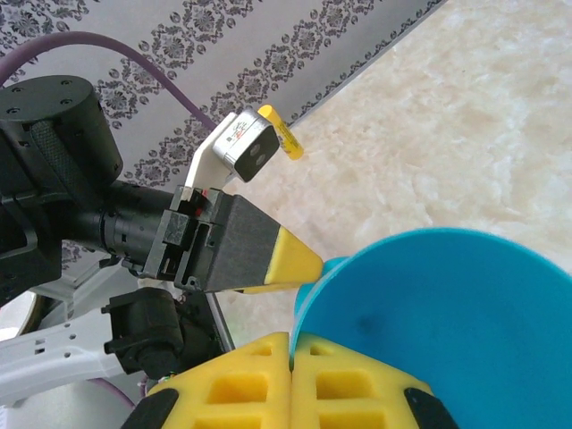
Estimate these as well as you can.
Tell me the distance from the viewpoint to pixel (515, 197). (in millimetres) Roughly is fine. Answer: 384
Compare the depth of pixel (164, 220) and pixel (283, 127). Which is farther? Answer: pixel (283, 127)
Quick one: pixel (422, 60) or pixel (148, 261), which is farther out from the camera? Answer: pixel (422, 60)
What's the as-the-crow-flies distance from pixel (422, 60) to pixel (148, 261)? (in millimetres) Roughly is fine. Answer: 523
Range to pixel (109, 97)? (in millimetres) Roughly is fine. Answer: 524
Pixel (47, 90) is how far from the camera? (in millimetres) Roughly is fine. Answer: 209
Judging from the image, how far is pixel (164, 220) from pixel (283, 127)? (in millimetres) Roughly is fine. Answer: 351
